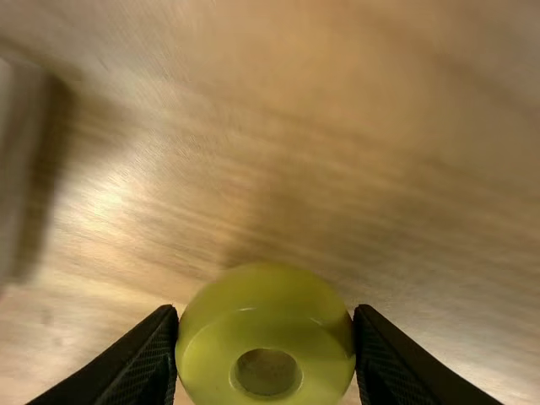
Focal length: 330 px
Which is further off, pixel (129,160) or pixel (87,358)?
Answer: Pixel (87,358).
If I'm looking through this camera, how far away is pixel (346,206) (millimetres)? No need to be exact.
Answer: 112 mm.
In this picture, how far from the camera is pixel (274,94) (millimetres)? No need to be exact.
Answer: 101 mm.
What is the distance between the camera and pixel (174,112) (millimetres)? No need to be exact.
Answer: 104 mm.
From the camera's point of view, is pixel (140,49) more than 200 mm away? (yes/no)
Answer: No.
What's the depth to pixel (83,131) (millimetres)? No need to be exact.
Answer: 106 mm.
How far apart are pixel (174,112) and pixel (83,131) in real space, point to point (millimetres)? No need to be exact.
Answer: 31 mm.
